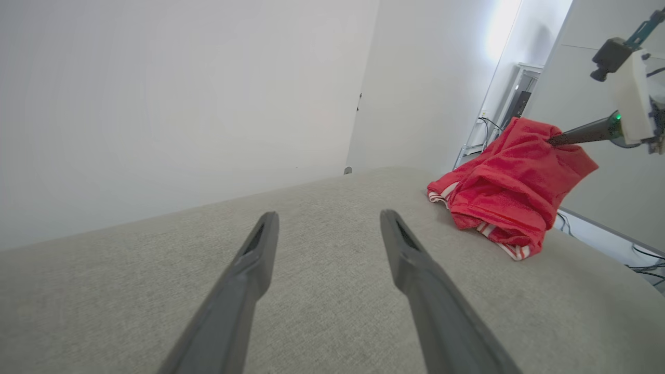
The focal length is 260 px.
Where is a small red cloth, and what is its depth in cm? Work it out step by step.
Position in the image: (502, 192)
Edge pixels: (477, 229), (548, 125)
Size in pixels = √((548 - 477)² + (229 - 125)²) = 126 px
True size ≈ 18.1 cm
Distance = focal length × true size / size in pixels = 260 × 18.1 / 126 = 37.3 cm
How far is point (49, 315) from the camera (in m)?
0.16
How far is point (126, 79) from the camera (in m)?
0.33
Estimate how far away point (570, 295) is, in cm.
26.9
